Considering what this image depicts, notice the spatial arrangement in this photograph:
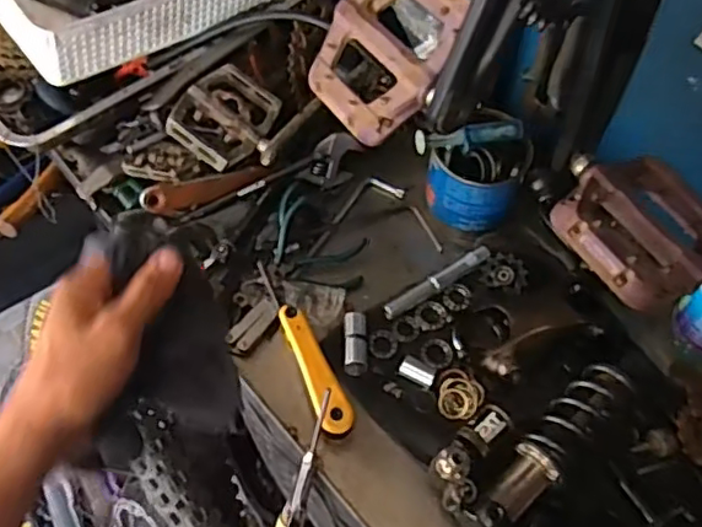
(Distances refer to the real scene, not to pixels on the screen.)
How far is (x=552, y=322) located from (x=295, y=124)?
1.074ft

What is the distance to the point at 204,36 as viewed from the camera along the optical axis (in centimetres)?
78.6

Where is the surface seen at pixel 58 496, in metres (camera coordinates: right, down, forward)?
(-0.523, 0.416, 1.277)

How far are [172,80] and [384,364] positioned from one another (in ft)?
1.24

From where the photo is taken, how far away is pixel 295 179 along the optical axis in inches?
29.12

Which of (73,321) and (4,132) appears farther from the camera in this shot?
(4,132)

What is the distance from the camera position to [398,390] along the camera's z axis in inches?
26.34

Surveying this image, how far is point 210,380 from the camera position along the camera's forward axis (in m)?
0.49

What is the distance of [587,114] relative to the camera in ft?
1.44

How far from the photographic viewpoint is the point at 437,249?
767 mm

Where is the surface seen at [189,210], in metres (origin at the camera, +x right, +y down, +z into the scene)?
(-0.169, -0.055, 0.736)

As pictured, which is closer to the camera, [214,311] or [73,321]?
[73,321]

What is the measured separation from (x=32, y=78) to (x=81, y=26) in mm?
135

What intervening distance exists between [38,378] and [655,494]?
0.51m

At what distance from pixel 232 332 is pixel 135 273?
0.806 feet

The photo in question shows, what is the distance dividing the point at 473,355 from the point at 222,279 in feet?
0.83

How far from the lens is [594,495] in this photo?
0.62 m

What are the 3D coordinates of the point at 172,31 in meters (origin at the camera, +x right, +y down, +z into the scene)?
(-0.194, -0.252, 0.758)

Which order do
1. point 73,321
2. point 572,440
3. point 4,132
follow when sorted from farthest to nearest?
point 4,132 > point 572,440 > point 73,321

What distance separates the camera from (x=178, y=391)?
47.7 cm

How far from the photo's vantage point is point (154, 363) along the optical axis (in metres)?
0.46

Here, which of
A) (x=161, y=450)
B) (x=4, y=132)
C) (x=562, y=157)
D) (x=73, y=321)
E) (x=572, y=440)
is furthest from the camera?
(x=161, y=450)

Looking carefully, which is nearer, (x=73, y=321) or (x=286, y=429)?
(x=73, y=321)
